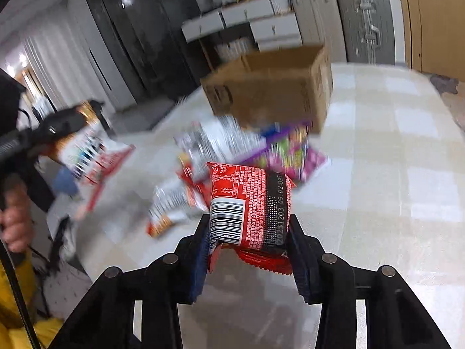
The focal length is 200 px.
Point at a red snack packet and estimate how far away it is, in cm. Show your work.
Location: (251, 203)
Edge pixels: (246, 262), (251, 166)
Size in the image = √((251 - 246)² + (262 - 166)²) = 96 px
Actual size ≈ 5.7 cm
Depth = focal length · actual size / size in the image = 200 · 5.7 / 96 = 11.9 cm
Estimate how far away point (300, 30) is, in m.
1.378
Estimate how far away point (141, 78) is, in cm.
248.4
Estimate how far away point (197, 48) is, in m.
2.052
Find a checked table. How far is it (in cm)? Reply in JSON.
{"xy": [389, 173], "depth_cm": 23.0}
